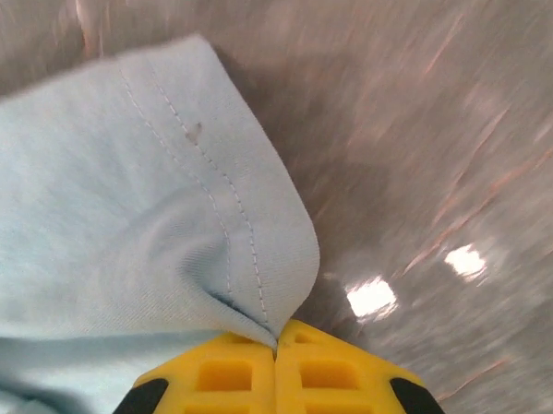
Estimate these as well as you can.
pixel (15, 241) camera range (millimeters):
111
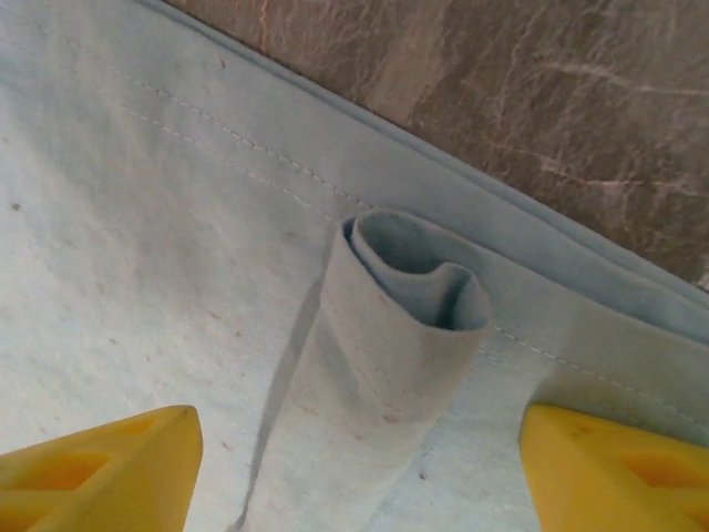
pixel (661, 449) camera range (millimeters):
70
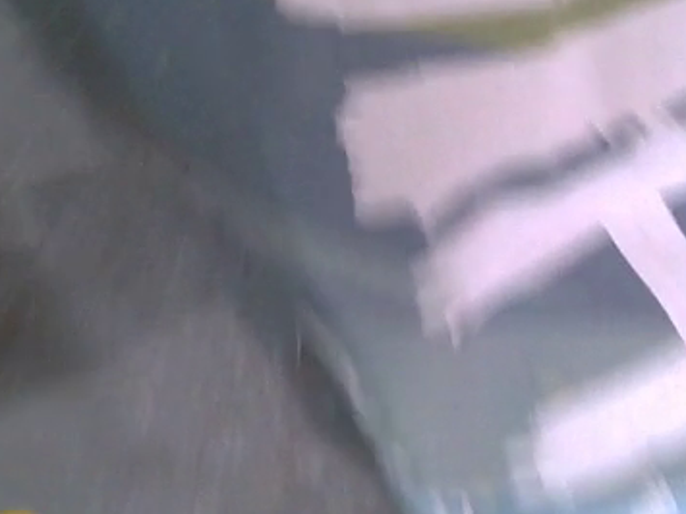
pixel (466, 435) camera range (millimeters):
129
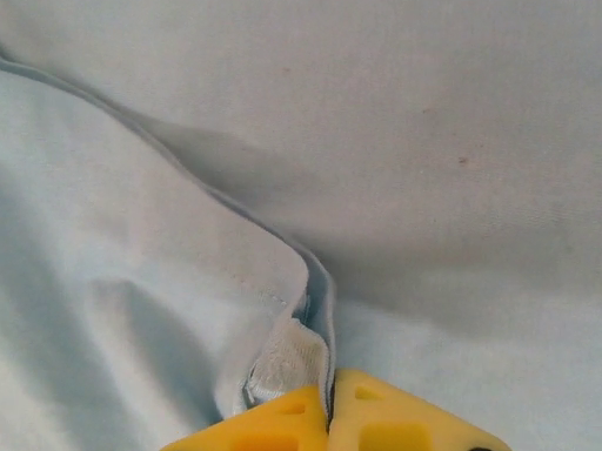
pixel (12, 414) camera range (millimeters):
153
